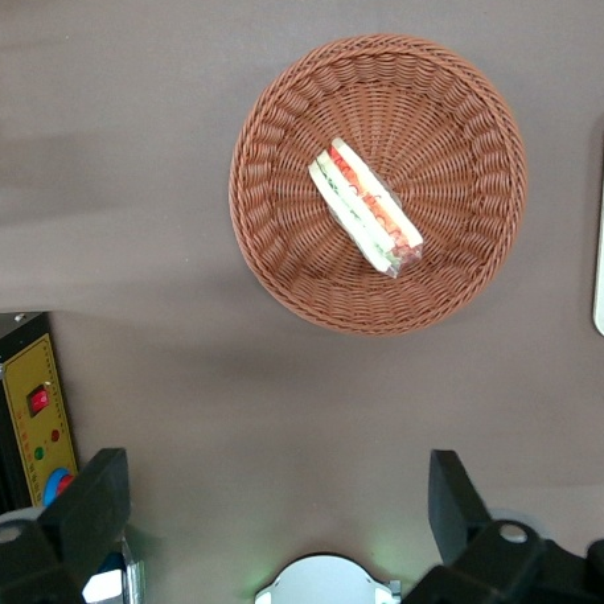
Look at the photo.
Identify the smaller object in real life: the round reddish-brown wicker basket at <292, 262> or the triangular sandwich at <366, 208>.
the triangular sandwich
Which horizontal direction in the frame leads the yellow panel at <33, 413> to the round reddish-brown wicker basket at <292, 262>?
right
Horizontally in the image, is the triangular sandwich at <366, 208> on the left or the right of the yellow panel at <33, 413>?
right
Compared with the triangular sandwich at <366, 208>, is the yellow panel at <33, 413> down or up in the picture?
down
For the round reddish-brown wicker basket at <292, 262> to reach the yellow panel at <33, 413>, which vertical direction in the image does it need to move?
down
